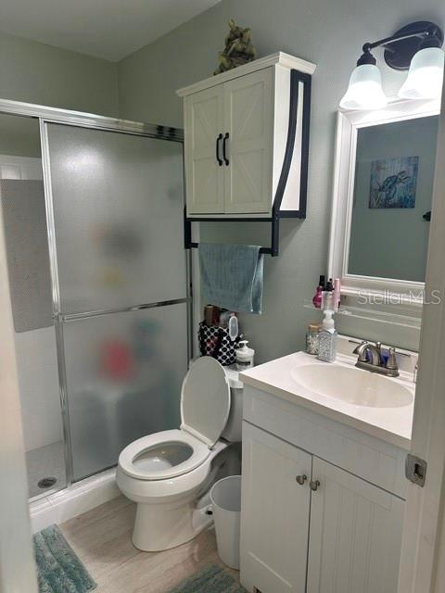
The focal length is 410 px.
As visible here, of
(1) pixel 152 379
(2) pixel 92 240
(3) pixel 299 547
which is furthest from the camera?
(1) pixel 152 379

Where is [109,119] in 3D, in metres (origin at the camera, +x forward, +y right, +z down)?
(2.02, -0.55, -0.87)

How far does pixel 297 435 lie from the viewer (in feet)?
4.61

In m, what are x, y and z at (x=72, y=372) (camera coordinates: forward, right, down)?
(2.10, -0.76, 0.39)

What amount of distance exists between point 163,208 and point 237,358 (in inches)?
37.1

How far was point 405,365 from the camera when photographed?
1535 millimetres

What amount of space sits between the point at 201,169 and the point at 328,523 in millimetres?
1578

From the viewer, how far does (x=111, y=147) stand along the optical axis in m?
2.07

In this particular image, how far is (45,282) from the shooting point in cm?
229

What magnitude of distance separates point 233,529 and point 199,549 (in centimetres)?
30

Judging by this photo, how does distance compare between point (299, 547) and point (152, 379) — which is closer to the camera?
point (299, 547)

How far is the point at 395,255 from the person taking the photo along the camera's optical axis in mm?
1583

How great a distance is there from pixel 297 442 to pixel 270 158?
3.60 feet

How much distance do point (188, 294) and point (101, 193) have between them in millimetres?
783

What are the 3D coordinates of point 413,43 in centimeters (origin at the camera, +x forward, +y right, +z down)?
(139, 64, -85)

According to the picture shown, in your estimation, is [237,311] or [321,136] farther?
[237,311]

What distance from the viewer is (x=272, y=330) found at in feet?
6.84

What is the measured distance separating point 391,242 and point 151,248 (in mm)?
1265

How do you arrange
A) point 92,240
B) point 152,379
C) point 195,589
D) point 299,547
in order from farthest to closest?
point 152,379, point 92,240, point 195,589, point 299,547

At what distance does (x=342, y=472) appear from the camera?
128 centimetres

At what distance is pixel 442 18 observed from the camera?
1336 millimetres

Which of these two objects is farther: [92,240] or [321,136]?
[92,240]

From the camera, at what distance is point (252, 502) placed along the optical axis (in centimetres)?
160
